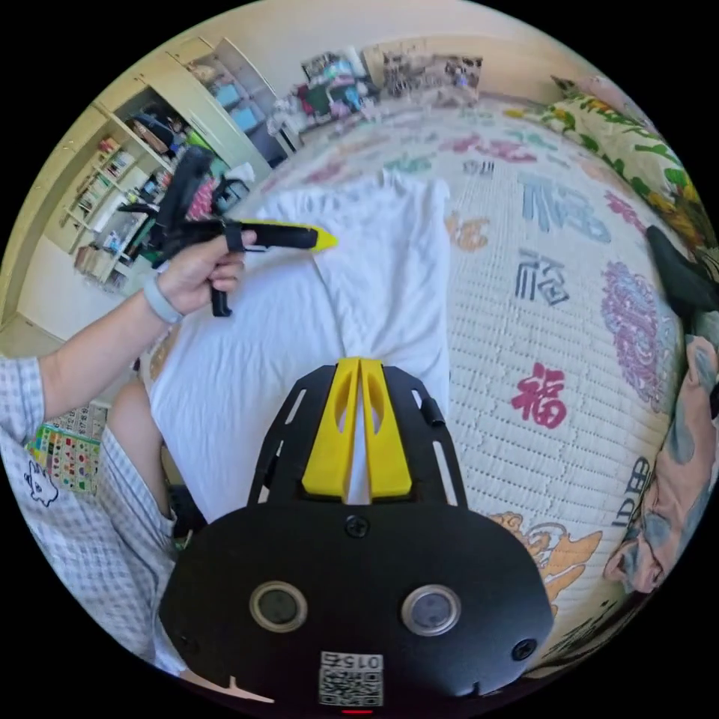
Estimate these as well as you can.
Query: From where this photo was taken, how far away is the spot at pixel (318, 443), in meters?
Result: Roughly 0.07 m from the viewpoint.
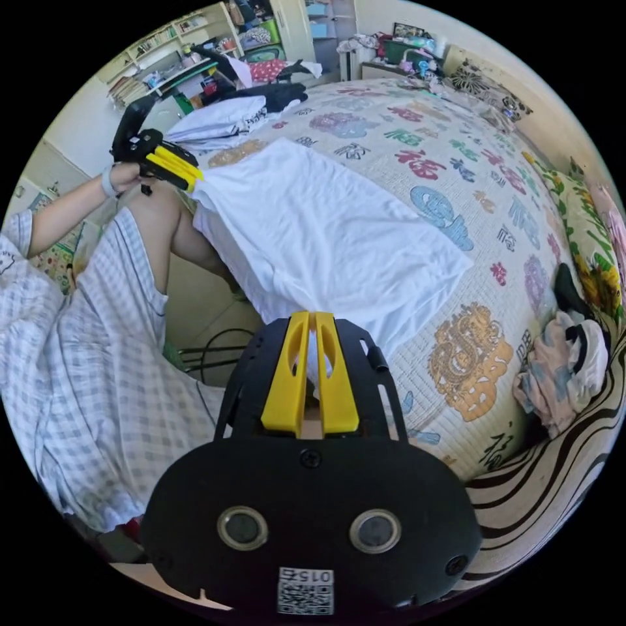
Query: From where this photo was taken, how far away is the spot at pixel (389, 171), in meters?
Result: Roughly 0.27 m from the viewpoint.
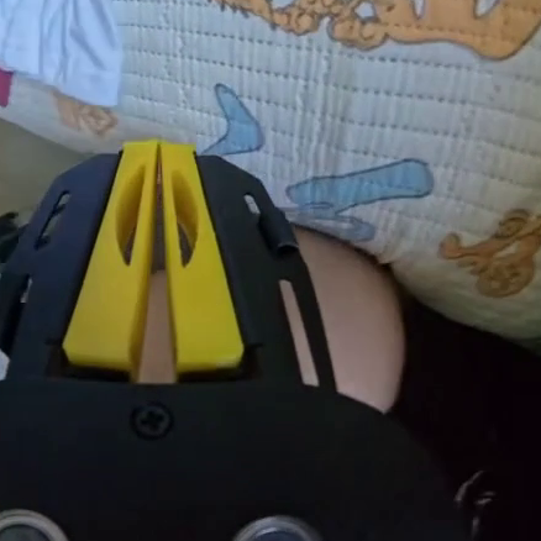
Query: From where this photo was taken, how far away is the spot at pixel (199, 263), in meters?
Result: Roughly 0.08 m from the viewpoint.
